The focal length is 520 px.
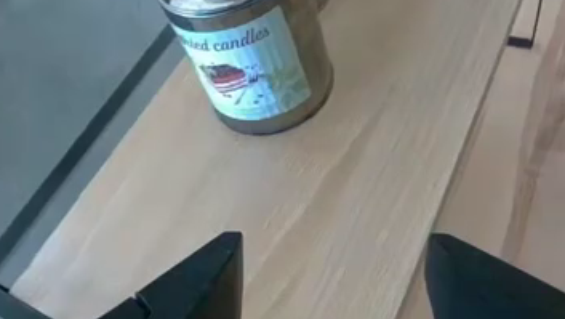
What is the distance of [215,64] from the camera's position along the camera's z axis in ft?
0.870

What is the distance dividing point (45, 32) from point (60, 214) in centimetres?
96.5

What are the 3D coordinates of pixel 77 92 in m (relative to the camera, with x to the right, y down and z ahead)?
(-0.765, -0.251, 1.946)

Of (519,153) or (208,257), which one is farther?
(519,153)

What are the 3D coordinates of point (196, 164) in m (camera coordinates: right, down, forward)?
(-0.050, 0.003, 0.303)

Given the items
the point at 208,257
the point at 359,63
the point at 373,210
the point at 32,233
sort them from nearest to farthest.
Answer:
the point at 208,257 < the point at 373,210 < the point at 359,63 < the point at 32,233

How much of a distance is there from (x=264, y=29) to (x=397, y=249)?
12.2 cm

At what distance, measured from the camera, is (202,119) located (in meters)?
0.322

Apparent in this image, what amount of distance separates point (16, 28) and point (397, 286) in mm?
2469

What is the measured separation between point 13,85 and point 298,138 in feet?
6.845

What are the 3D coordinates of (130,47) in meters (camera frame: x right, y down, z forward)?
(-0.589, -0.434, 2.020)

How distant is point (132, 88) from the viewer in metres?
1.884

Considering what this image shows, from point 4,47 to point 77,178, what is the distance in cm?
92.2

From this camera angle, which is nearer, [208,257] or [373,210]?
[208,257]

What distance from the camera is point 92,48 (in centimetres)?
207.8

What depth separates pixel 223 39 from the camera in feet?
0.820

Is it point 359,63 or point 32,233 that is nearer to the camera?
point 359,63

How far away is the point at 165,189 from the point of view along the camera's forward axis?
0.298m

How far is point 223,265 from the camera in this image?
3.42 inches

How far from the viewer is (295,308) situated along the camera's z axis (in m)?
0.240

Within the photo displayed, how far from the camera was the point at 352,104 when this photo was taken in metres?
0.300

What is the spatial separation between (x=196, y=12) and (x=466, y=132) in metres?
0.151

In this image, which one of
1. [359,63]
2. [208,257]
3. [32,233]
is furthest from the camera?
[32,233]
